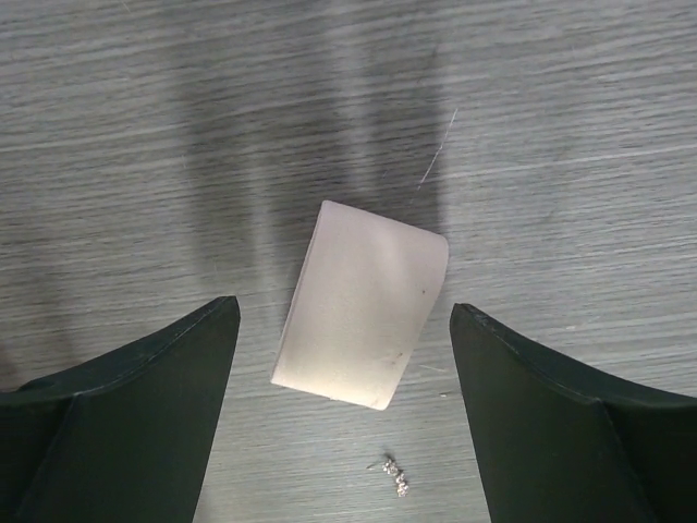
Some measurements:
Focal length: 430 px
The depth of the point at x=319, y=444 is 20 cm.
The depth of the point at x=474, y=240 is 16 cm.
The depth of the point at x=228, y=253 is 16 cm.
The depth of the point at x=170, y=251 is 16 cm.
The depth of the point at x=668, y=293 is 17 cm.
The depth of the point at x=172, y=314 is 18 cm.
